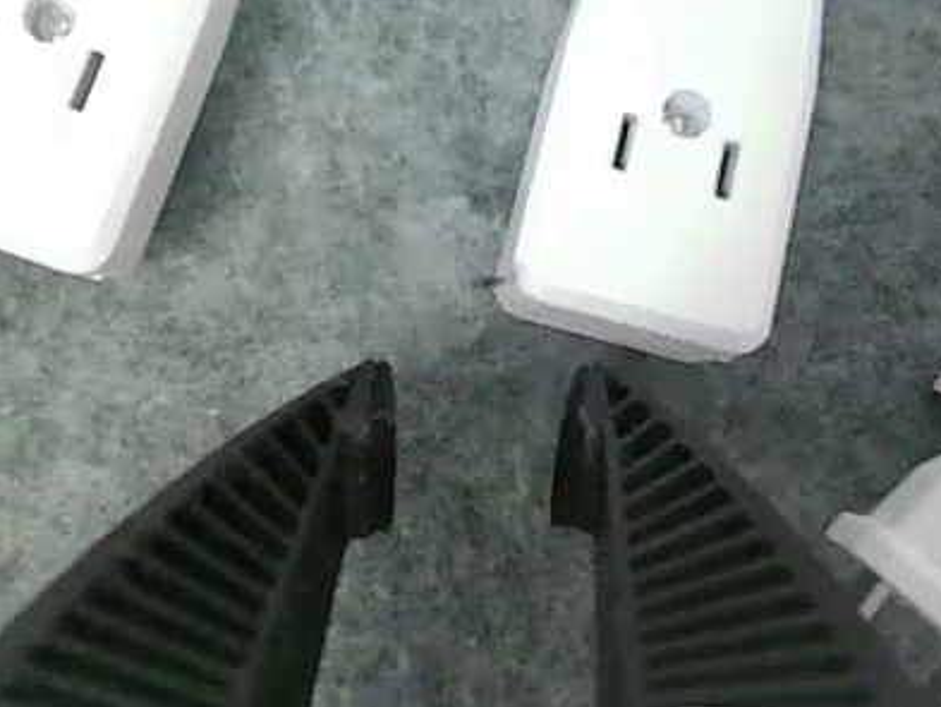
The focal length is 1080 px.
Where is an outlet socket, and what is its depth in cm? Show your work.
Position in the image: (669, 133)
Endpoints: (547, 79), (804, 146)
Span in pixels = √((804 - 547)² + (146 - 79)²) = 266 px
Actual span ≈ 3.1 cm
Distance from the camera = focal length × actual span / span in pixels = 1080 × 3.1 / 266 = 12.6 cm
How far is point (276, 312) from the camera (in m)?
0.138
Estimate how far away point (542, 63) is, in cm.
14.6
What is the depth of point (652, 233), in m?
0.123
